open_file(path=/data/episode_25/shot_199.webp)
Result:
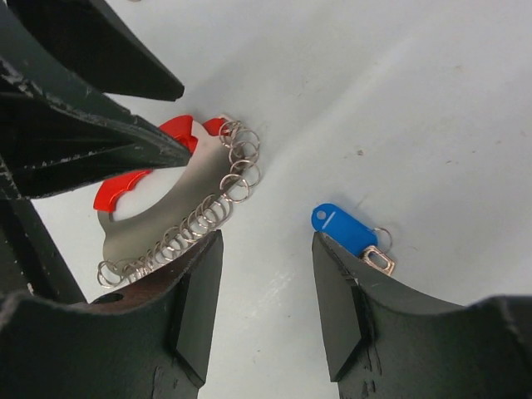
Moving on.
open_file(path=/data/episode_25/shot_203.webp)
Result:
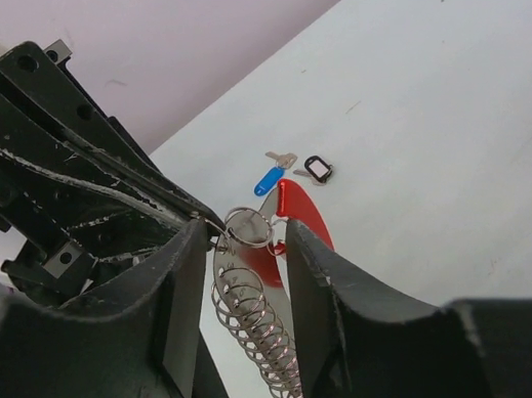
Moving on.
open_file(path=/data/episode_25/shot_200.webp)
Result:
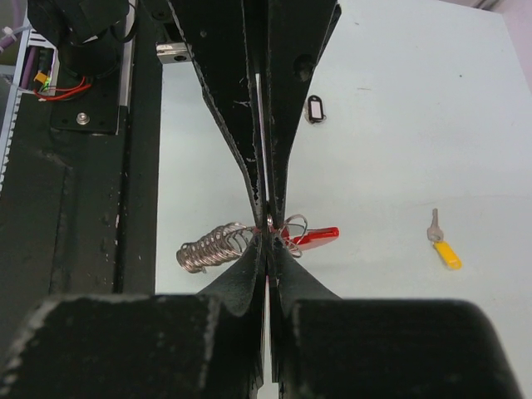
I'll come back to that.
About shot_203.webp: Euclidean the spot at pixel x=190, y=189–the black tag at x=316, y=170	0.201 m
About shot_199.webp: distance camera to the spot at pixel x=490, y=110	0.209 m
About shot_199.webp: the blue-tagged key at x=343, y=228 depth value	0.217 m
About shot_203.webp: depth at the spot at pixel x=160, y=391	0.078 m
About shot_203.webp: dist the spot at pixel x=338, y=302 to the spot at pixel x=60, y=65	0.187 m
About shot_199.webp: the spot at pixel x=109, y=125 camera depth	0.129 m
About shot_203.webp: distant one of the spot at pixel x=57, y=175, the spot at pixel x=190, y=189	The spot at pixel x=190, y=189
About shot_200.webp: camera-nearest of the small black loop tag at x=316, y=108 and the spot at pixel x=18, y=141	The spot at pixel x=18, y=141
